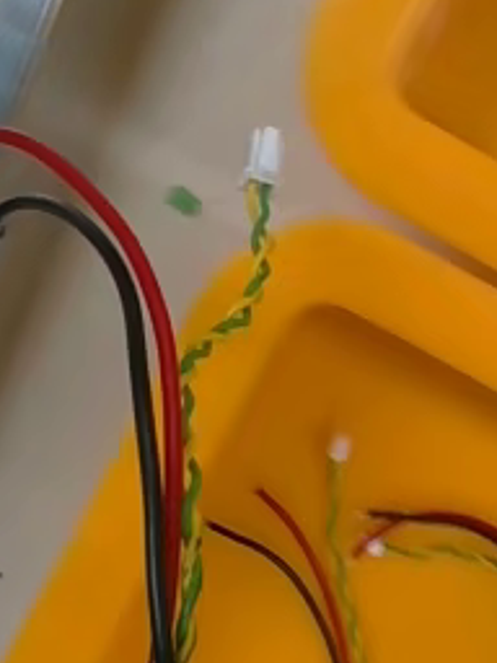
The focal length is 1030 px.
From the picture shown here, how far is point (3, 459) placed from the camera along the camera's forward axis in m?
0.262

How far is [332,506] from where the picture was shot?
25.2cm

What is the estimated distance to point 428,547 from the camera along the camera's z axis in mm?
252

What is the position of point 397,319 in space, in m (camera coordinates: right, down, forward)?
(0.025, -0.002, 0.180)

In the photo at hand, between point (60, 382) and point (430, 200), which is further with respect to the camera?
point (60, 382)

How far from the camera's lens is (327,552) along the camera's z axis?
25.4 cm

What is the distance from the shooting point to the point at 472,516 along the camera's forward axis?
0.821 feet

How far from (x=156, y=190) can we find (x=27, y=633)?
10.9 centimetres

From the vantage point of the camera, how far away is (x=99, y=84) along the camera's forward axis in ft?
0.803

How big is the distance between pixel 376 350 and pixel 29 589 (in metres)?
0.112

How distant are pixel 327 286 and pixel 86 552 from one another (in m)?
0.068

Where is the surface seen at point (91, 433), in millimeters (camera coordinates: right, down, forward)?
(-40, 26, 259)

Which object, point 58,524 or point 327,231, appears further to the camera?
point 58,524

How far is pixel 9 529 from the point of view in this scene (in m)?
0.265

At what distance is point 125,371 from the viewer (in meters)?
0.255

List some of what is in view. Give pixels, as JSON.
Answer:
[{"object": "red-and-black cable", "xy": [166, 402]}]

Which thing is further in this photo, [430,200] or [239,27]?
[239,27]

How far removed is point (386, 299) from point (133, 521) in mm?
62
